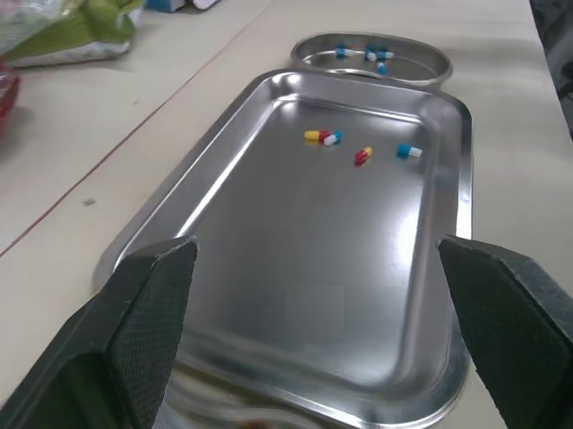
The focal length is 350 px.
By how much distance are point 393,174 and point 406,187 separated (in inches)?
0.69

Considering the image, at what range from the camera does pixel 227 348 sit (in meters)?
0.18

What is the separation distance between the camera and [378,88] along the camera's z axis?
35.0 cm

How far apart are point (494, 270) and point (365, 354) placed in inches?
5.25

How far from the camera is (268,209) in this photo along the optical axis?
0.876 ft

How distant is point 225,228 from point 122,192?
0.09 meters

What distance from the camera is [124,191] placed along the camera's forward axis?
28.0 centimetres

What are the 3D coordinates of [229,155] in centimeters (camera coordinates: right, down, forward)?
(-5.1, -5.3, 30.5)

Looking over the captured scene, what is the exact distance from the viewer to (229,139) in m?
0.31

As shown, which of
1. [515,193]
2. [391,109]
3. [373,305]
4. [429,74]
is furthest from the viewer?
[429,74]

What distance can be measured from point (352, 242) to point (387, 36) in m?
0.32

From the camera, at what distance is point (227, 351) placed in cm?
18.0

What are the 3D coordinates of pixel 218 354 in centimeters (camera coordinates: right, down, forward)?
(-3.5, 6.7, 17.1)

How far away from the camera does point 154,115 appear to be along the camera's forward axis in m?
0.35

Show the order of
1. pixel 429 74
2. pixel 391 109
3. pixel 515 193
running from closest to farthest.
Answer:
pixel 515 193, pixel 391 109, pixel 429 74

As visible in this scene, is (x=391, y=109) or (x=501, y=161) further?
(x=391, y=109)

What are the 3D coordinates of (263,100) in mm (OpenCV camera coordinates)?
(-26, -118, 355)

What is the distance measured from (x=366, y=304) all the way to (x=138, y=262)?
0.542 feet

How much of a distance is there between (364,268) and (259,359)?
0.298ft

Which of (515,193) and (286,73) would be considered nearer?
(515,193)

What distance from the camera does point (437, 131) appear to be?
320 mm

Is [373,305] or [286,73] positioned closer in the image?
[373,305]

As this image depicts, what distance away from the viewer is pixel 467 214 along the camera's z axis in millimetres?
229
